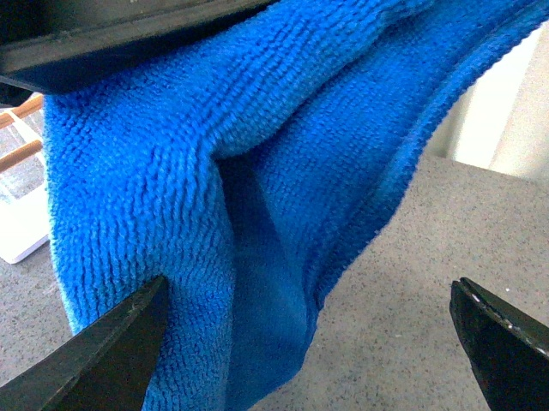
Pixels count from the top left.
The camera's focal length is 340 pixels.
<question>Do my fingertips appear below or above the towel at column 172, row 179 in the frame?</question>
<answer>Below</answer>
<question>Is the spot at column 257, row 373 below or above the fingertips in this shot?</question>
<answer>Below</answer>
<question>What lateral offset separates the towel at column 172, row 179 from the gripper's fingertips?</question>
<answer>Left: 33 mm</answer>
